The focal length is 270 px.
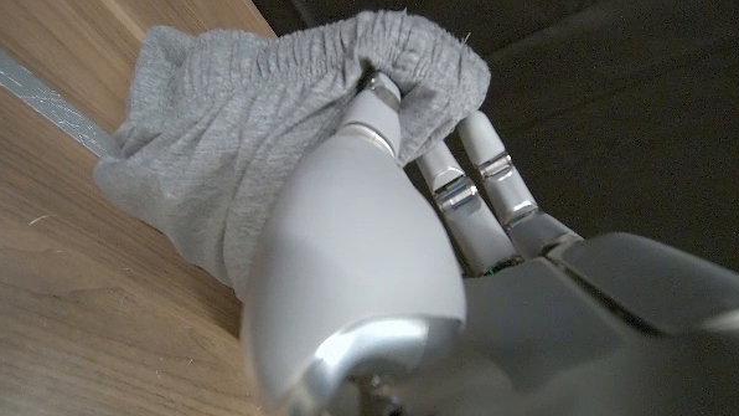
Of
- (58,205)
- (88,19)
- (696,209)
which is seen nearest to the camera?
(58,205)

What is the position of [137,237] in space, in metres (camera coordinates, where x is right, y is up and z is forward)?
(-0.190, -0.023, 0.229)

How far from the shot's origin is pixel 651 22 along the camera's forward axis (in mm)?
276

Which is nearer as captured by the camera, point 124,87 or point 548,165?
point 124,87

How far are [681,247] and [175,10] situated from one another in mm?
760

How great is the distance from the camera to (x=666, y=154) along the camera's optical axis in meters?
0.346

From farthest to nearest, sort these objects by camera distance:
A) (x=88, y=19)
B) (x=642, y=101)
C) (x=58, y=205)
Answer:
(x=642, y=101) > (x=88, y=19) > (x=58, y=205)

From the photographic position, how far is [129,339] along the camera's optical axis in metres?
0.209

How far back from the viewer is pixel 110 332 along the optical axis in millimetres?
202

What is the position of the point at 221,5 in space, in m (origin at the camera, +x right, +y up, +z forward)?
(-0.186, 0.233, 0.357)

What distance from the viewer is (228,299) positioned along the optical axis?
27.1 cm

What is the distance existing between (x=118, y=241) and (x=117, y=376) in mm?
91

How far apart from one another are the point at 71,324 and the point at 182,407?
0.097 m

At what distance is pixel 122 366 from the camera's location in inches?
7.89

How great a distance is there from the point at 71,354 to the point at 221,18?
0.349m

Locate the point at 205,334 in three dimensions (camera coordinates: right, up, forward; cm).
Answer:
(-14.8, -10.5, 24.8)

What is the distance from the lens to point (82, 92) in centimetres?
22.7

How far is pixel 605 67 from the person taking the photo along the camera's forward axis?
0.309m

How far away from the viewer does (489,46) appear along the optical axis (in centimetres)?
33.2

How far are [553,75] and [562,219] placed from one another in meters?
0.229

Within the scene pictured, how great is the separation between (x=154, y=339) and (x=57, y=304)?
0.062 m

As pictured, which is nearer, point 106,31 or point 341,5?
point 106,31

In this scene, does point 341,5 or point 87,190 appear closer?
point 87,190
